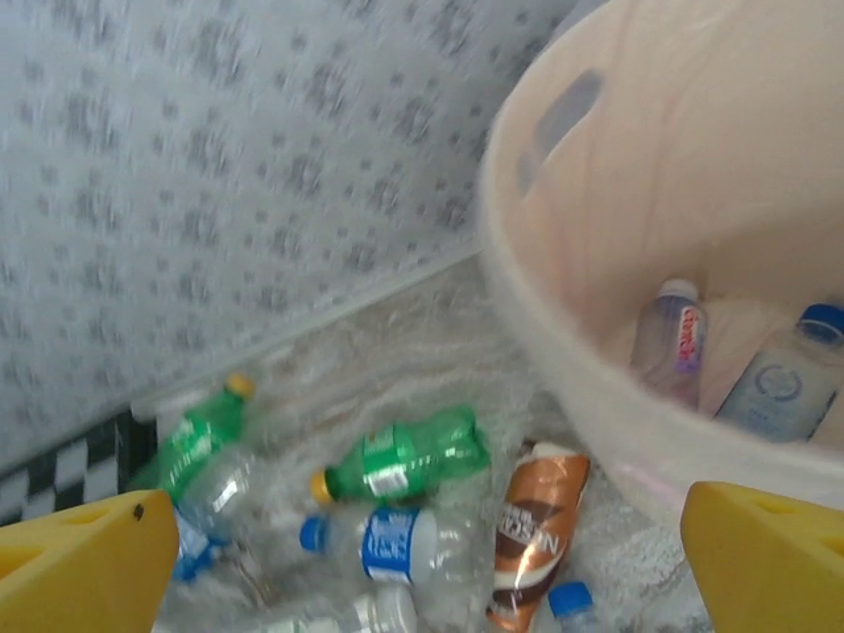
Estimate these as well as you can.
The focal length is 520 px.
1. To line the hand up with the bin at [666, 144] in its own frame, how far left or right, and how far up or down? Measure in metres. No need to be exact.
right: 0.16 metres, then up: 0.03 metres
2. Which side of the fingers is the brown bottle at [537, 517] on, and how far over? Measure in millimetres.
right: 82 millimetres
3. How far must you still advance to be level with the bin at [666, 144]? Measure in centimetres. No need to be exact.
28 centimetres
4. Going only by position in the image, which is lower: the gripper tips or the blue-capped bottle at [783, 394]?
the gripper tips
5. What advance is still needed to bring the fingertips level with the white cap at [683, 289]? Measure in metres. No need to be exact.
0.34 metres
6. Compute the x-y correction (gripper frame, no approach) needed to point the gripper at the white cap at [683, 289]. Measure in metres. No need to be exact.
right: 0.22 metres, then down: 0.09 metres
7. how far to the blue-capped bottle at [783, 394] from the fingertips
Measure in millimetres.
371 millimetres
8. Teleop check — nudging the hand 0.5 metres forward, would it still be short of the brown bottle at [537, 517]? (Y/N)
N
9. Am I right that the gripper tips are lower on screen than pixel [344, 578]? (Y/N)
N
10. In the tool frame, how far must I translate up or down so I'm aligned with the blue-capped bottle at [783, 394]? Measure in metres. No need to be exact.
down: 0.13 metres
